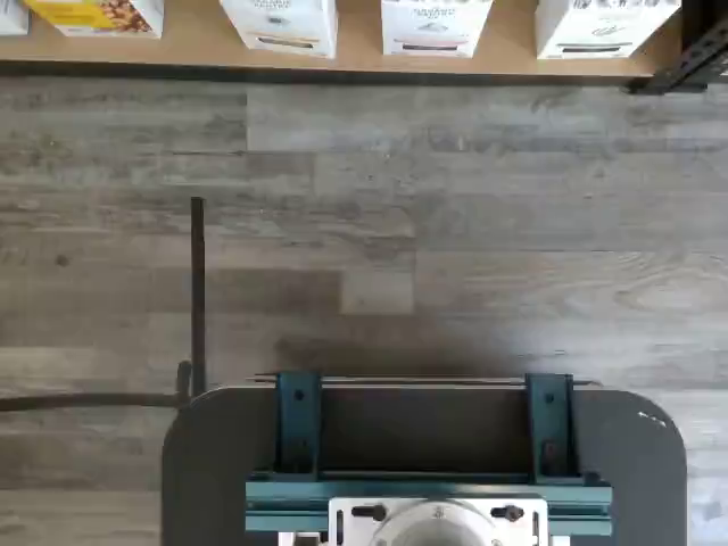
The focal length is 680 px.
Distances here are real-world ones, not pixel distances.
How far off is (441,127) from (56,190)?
566 millimetres

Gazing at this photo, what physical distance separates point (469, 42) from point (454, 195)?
0.710 feet

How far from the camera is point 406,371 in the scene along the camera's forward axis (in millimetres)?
985

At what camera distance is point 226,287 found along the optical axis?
99.5cm

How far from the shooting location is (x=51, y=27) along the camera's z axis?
922mm

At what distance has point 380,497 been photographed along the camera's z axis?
0.60 metres

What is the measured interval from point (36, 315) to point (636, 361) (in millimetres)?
866

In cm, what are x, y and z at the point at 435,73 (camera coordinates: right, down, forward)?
(8.3, -28.7, 93.2)

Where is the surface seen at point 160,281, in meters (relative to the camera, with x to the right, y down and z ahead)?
(-0.309, -0.006, 0.997)

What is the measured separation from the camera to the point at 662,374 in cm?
98.1

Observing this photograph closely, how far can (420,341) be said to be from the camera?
98.5 centimetres

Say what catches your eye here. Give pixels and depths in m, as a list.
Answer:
- floor (455,226): 0.986 m

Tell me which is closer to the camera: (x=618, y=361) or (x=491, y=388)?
(x=491, y=388)

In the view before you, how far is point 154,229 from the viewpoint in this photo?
39.30 inches

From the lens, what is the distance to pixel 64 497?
39.39 inches

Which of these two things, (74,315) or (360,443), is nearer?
(360,443)

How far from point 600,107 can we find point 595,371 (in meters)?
0.38
